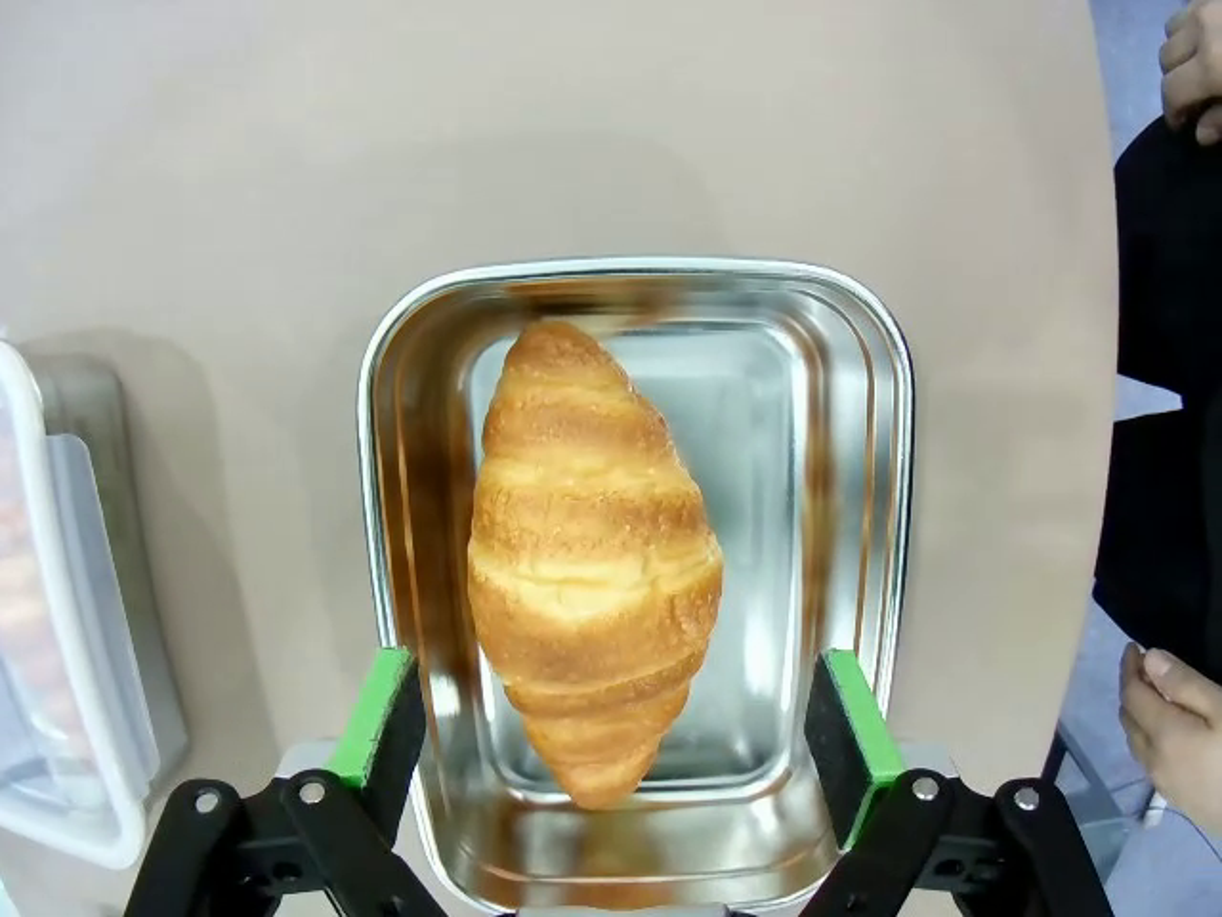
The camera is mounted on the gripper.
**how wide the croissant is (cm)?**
Best guess: 6.6 cm.

